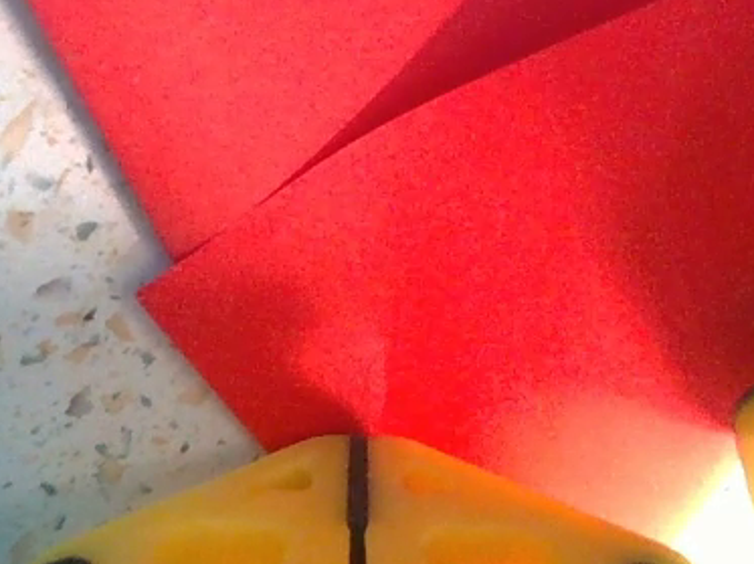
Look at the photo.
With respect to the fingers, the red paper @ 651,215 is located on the right.
